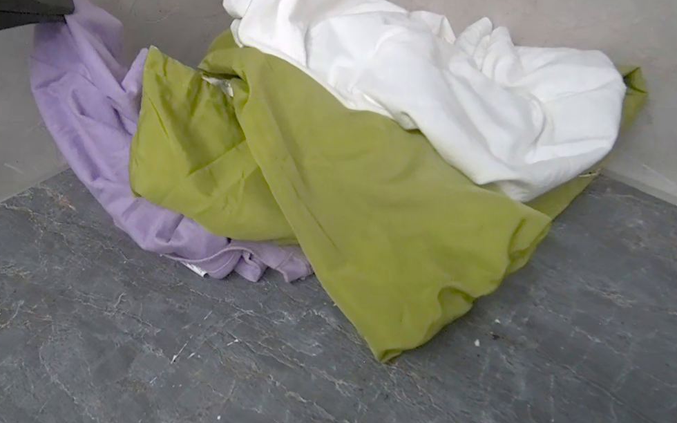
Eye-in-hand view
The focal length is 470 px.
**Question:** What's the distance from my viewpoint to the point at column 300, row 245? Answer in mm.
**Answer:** Estimated at 347 millimetres.

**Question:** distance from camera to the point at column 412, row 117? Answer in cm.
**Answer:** Estimated at 35.6 centimetres.

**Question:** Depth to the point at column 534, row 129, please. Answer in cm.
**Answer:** Somewhere near 41.0 centimetres.

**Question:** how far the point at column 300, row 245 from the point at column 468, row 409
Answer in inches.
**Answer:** About 5.6 inches, straight-line.

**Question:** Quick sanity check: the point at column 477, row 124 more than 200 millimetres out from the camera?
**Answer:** Yes

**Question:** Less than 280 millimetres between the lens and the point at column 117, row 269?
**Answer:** No

